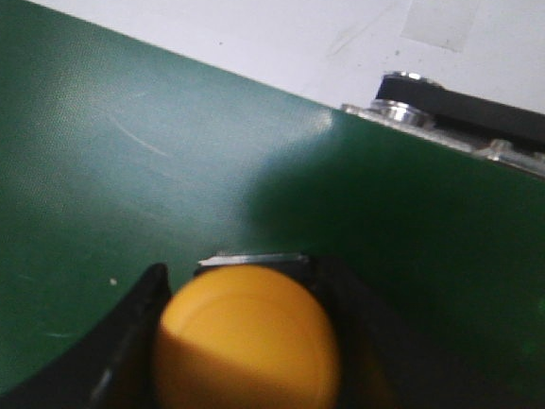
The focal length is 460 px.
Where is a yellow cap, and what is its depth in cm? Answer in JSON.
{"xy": [246, 338], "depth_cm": 8.5}
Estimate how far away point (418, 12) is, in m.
0.23
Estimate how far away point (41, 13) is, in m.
0.18
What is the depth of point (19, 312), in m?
0.17
